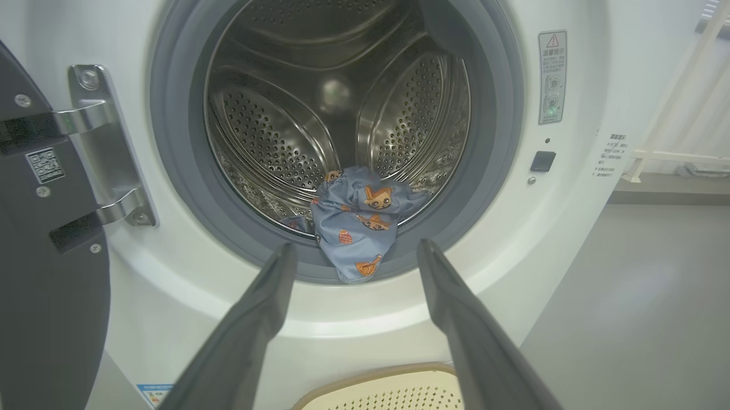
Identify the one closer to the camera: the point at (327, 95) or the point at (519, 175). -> The point at (519, 175)
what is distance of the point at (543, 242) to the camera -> 330 mm
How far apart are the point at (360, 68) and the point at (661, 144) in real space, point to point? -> 1646 mm
